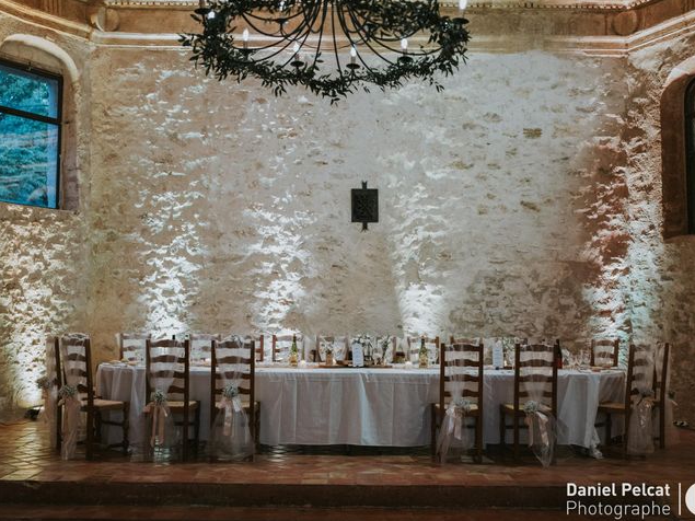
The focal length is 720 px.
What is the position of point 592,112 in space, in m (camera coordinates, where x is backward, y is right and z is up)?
(-8.78, 2.99, 1.81)

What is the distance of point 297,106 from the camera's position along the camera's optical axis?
28.9 ft

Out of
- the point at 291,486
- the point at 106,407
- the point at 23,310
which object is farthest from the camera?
the point at 23,310

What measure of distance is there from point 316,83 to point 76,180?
4.12 meters

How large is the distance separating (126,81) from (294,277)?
3159 mm

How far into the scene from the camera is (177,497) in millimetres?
5060

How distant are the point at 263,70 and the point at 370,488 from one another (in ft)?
10.4

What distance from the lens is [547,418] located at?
19.0 feet

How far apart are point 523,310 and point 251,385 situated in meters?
4.08

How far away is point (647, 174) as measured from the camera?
8.57 m

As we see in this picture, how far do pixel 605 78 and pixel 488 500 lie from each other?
5820 mm

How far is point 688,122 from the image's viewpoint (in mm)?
8333

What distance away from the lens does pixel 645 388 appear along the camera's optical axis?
6232 mm

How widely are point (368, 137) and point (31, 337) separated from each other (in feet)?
14.8

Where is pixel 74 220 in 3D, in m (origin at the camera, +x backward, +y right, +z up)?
(-8.46, -3.20, 0.47)

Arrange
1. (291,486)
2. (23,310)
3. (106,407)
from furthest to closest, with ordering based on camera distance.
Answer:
(23,310) → (106,407) → (291,486)

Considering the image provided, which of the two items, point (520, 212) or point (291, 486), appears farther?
point (520, 212)

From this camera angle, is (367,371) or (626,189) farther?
(626,189)

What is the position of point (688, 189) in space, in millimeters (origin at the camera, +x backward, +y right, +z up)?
(-8286, 3930, 813)

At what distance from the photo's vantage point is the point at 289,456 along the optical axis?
6051 mm

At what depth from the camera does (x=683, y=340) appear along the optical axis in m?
8.00

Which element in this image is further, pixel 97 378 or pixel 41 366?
pixel 41 366

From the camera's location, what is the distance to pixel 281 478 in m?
5.23
